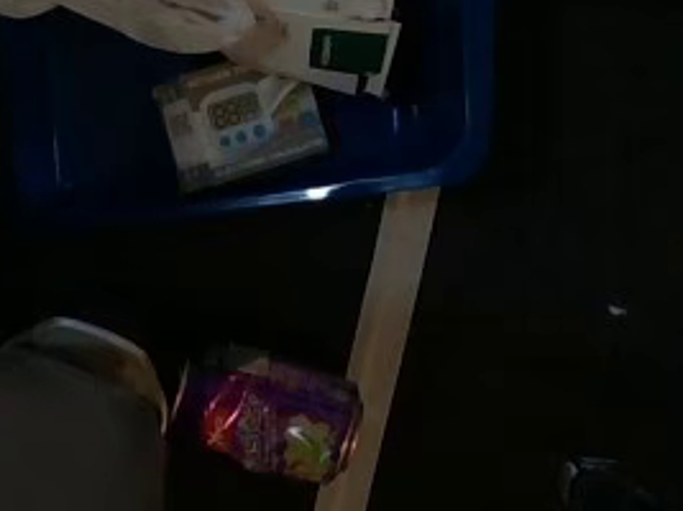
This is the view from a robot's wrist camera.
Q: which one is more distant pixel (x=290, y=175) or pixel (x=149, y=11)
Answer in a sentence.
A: Of the pair pixel (x=290, y=175) and pixel (x=149, y=11), the one farther out is pixel (x=290, y=175).
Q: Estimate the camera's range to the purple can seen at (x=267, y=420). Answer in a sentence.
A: As far as I can tell, the purple can seen at (x=267, y=420) is 0.576 metres from the camera.
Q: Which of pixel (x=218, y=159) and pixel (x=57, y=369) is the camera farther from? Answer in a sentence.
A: Comparing pixel (x=218, y=159) with pixel (x=57, y=369), the object at greater depth is pixel (x=218, y=159).
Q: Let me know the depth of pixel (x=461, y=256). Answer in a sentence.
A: As far as I can tell, pixel (x=461, y=256) is 0.640 metres from the camera.
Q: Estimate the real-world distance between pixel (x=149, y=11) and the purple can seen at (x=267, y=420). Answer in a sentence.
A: From pixel (x=149, y=11) to the purple can seen at (x=267, y=420) it is 0.233 metres.
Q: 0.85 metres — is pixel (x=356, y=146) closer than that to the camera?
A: yes
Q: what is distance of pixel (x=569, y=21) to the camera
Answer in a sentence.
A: In camera coordinates, pixel (x=569, y=21) has a depth of 0.645 metres.
